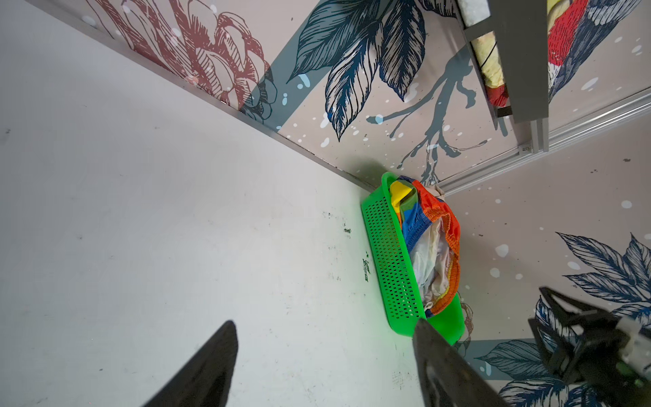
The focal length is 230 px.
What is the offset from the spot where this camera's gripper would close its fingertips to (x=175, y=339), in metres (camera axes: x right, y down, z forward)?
(-0.146, 0.079, 0.132)

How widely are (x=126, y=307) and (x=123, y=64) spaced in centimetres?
27.1

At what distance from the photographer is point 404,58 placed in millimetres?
406

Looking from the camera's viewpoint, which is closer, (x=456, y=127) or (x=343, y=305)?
(x=343, y=305)

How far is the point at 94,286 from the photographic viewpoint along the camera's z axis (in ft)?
0.65

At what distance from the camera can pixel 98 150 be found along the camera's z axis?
236 millimetres

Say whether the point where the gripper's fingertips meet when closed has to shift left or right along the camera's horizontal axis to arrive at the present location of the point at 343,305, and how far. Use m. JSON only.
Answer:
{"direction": "right", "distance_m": 0.036}

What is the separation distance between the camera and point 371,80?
1.425 feet

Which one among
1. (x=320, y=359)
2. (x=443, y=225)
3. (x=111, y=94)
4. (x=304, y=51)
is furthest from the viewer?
(x=443, y=225)

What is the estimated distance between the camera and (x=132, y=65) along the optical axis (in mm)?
294

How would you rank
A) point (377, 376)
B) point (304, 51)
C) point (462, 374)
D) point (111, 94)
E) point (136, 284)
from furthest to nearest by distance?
point (377, 376) → point (304, 51) → point (111, 94) → point (136, 284) → point (462, 374)

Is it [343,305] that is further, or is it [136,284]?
[343,305]

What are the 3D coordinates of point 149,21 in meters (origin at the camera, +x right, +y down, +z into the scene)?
(-0.232, -0.220, 0.304)

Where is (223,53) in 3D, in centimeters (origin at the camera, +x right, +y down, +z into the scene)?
(-15.5, -20.9, 35.2)

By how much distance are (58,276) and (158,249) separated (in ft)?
0.23

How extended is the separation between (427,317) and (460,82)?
1.633ft

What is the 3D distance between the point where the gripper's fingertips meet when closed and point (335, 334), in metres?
0.33

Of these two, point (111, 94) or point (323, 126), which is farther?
point (323, 126)

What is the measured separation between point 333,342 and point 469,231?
56.3 centimetres

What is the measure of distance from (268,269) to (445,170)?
63.4 centimetres

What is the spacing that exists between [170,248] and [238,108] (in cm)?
27.7

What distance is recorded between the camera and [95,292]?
198 mm

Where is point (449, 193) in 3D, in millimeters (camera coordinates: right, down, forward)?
(425, -16, 776)

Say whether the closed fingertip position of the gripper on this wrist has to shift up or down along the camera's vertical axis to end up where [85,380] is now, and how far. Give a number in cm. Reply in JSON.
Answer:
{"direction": "down", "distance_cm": 8.1}

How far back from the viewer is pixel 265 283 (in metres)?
0.32

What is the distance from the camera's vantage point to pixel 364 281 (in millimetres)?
500

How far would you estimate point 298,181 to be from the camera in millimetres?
457
